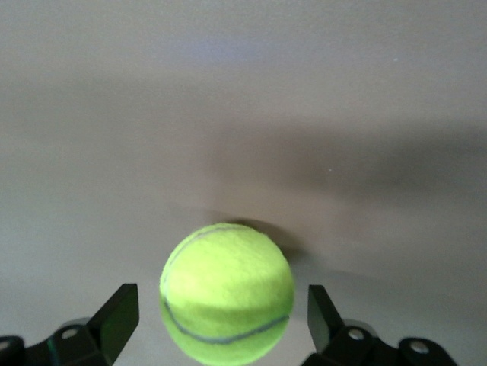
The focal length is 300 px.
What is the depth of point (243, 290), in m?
0.13
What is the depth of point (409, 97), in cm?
11.8
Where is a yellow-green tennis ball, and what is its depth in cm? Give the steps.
Location: (227, 285)
Edge pixels: (160, 294), (293, 294)
Span in pixels = 293 - 160 = 133 px
True span: about 6.3 cm
Distance = focal length * true span / span in pixels = 300 * 6.3 / 133 = 14.2 cm
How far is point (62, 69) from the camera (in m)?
0.15
